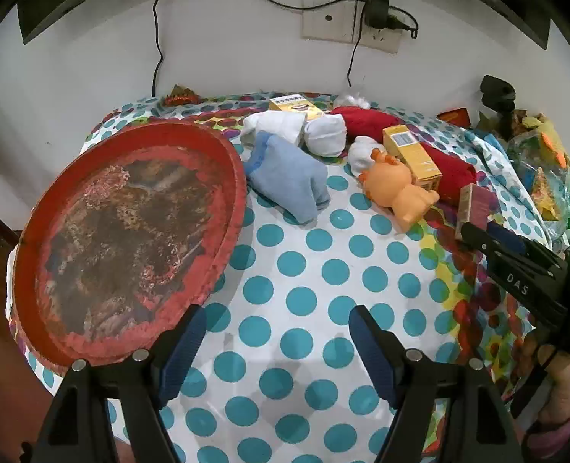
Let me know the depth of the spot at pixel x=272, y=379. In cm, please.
14.6
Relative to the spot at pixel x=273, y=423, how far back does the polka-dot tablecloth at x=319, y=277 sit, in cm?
6.7
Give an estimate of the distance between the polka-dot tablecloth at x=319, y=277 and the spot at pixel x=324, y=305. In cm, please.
2.4
